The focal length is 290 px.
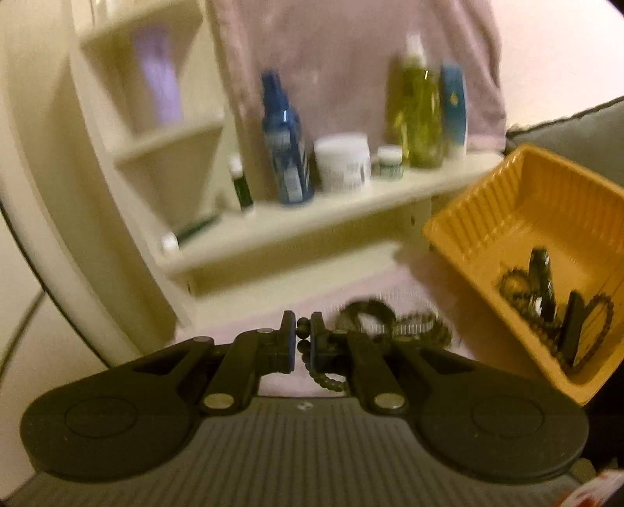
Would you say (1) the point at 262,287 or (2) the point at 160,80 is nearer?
(2) the point at 160,80

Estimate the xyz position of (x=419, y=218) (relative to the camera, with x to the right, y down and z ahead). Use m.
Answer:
(0.156, -0.042, 0.377)

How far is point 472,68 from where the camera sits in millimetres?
320

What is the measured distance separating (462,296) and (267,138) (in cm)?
27.3

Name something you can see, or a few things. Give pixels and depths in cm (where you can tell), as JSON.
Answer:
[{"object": "dark bead necklace", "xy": [326, 380]}, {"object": "black bracelet", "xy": [365, 312]}, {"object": "pink cloth", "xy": [227, 330], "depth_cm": 31.8}]

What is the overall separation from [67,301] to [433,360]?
465 millimetres

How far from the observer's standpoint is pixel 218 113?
22.6 centimetres

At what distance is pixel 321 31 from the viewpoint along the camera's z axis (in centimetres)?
26.7

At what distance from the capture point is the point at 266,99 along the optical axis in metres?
0.27

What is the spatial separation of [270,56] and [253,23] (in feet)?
0.15

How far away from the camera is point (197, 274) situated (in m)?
0.41

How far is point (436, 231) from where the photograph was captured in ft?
1.04

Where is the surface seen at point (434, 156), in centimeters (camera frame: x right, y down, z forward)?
(16.5, -11.9, 33.4)

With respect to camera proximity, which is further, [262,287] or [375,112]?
[262,287]

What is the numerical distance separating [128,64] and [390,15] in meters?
0.32

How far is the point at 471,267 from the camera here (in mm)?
254

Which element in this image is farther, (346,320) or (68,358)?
(68,358)

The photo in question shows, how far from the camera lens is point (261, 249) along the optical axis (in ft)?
1.36
